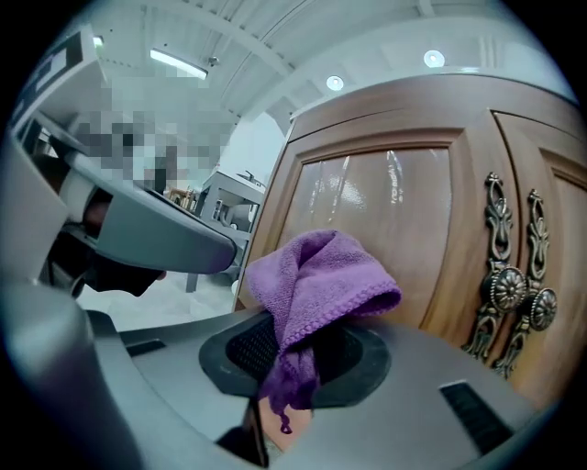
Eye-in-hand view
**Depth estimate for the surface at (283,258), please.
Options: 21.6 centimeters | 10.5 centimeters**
10.5 centimeters

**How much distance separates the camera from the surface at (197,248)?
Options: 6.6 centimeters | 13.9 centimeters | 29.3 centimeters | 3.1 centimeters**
6.6 centimeters

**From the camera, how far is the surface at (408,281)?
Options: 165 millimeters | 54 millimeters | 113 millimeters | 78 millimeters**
78 millimeters

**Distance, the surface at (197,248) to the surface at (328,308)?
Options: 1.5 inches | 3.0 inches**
3.0 inches

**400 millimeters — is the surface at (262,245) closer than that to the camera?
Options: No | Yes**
Yes

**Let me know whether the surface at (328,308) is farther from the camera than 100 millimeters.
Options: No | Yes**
No

